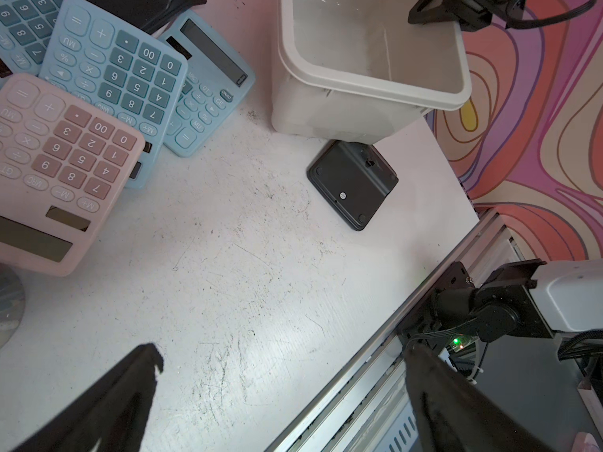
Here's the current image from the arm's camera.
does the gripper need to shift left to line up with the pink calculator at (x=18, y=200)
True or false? True
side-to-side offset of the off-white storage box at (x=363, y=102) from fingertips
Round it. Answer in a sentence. The off-center distance of the off-white storage box from the gripper centerline is 10 cm right.
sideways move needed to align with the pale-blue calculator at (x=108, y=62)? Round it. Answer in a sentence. For the fingers to line up with the pale-blue calculator at (x=108, y=62), the hand should shift 17 cm left.
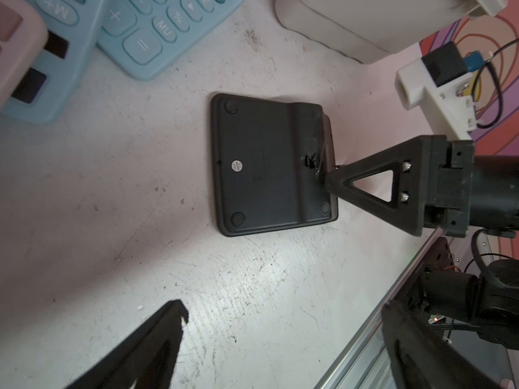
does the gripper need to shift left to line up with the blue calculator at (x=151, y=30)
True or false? True
